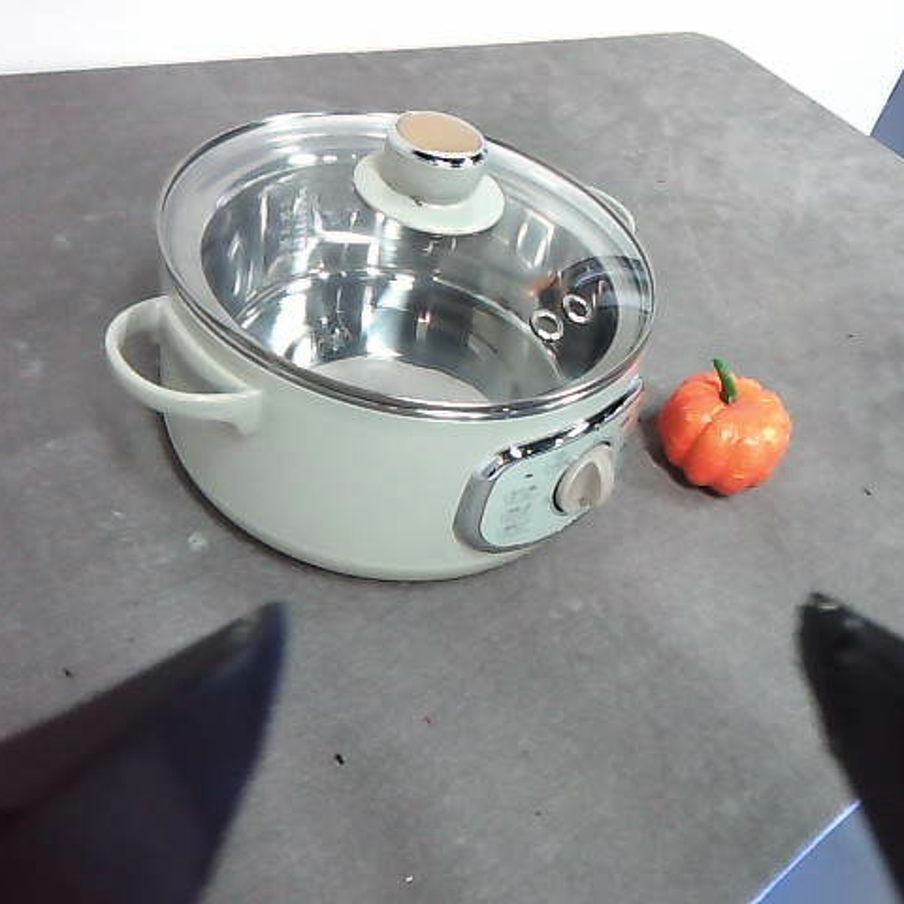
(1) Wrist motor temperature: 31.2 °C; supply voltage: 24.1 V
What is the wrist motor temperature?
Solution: The wrist motor temperature is 31.2 °C.
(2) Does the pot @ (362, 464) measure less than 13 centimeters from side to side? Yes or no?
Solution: no
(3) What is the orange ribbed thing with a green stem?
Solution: A small pumpkin
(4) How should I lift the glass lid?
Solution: Grip the round knob on top and lift it straight up.
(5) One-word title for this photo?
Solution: Cookware
